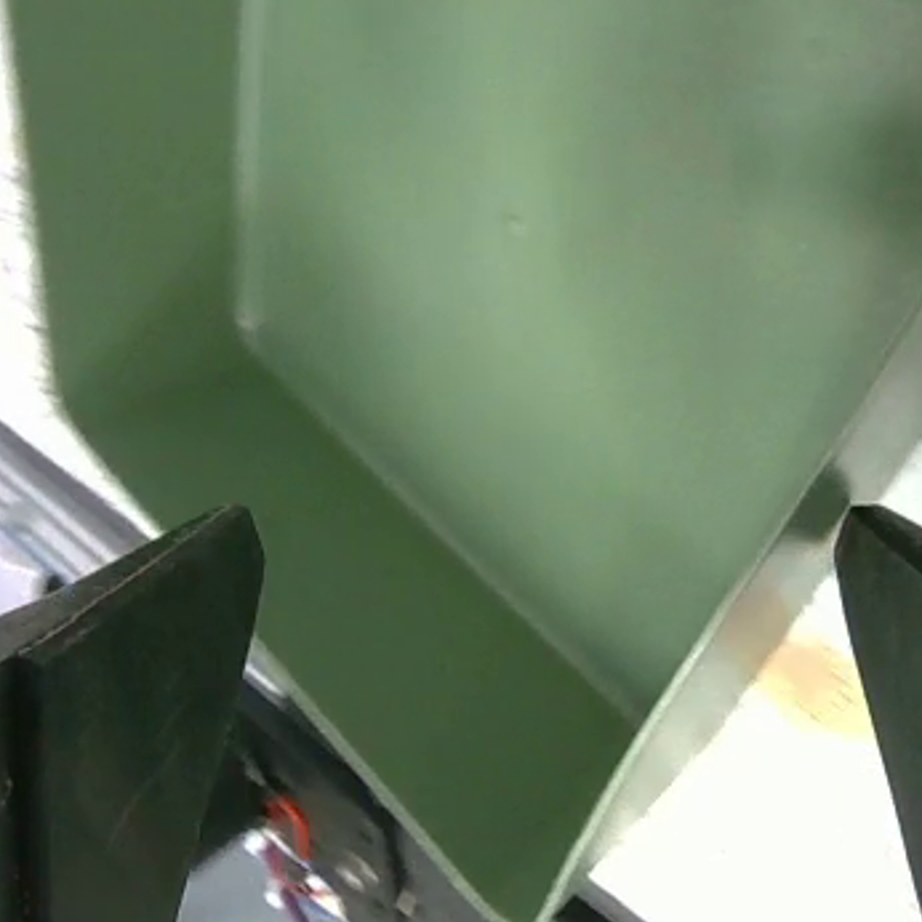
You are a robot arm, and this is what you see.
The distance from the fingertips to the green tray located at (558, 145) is 82mm.
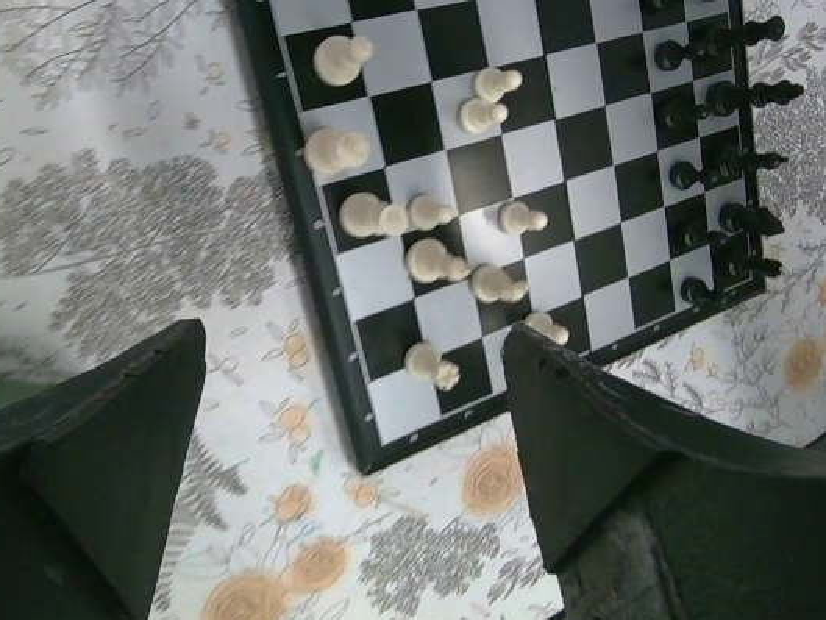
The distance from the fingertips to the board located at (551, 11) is 222mm.
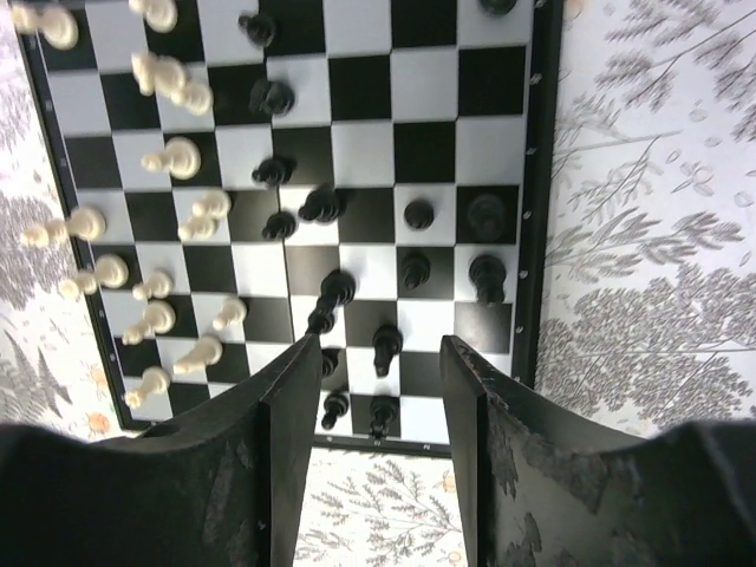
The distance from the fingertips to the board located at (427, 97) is 137mm.
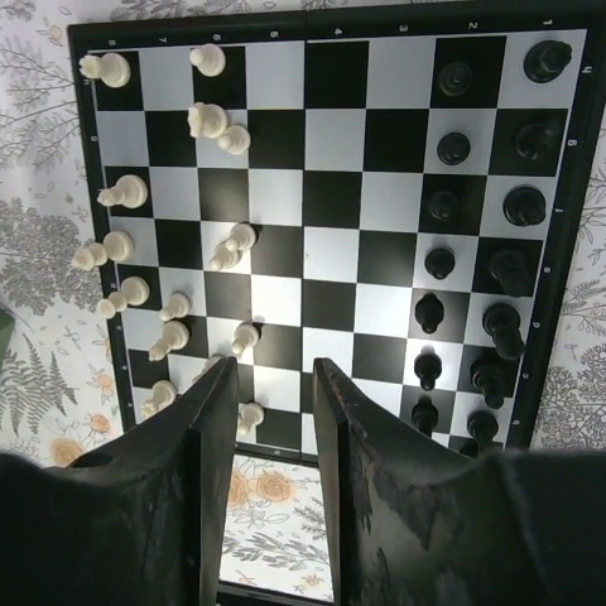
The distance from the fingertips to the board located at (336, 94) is 171mm.
